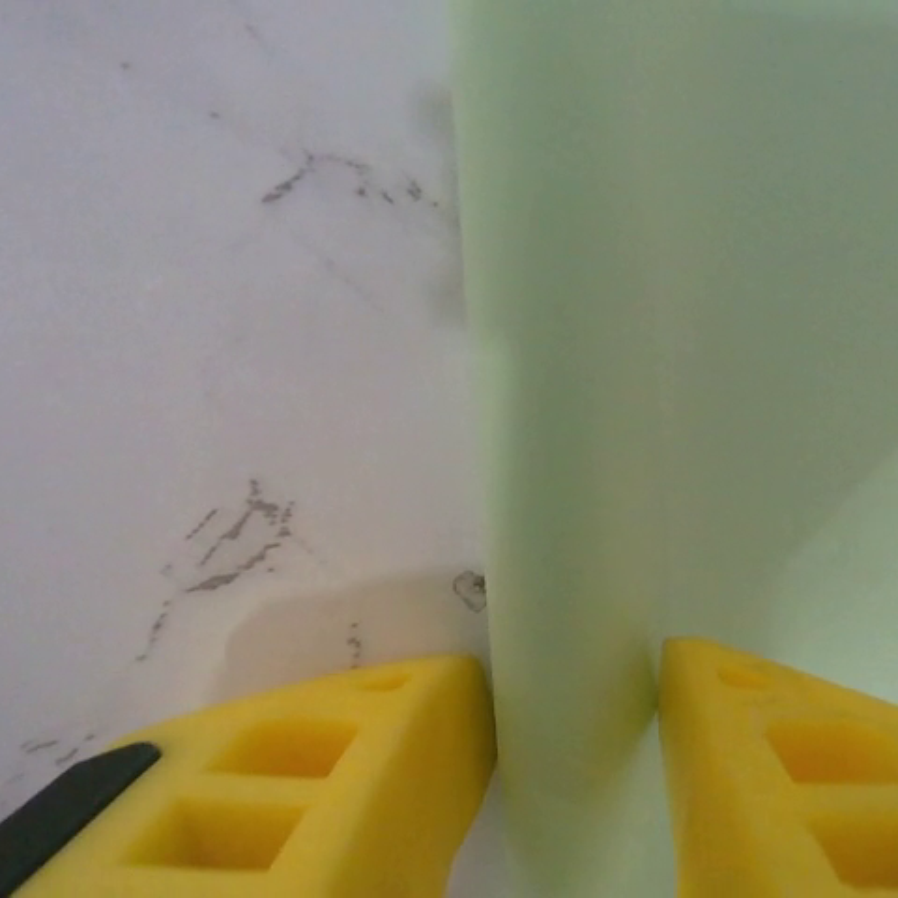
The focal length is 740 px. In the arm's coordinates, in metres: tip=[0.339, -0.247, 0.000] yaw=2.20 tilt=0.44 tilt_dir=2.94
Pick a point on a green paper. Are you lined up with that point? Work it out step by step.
Green paper: at (781, 238)
Spot straight below the gripper: (558, 674)
Offset right in the picture ≈ 0.026 m
Offset up in the picture ≈ 0.055 m
Picture right, in the arm's axes = (cos(yaw), sin(yaw)) = (cos(2.20), sin(2.20)) = (-0.589, 0.808)
Picture up, in the arm's axes = (-sin(yaw), cos(yaw)) = (-0.808, -0.589)
Move = offset right * picture right + offset up * picture up = 0.026 * (-0.589, 0.808) + 0.055 * (-0.808, -0.589) = (-0.060, -0.011) m
Target = tip + move = (0.339, -0.247) + (-0.060, -0.011) = (0.279, -0.258) m
Distance to move = sqrt((-0.060)^2 + (-0.011)^2) = 0.061 m
Lined up (within 0.02 m)? 0.061 >= 0.02, so no
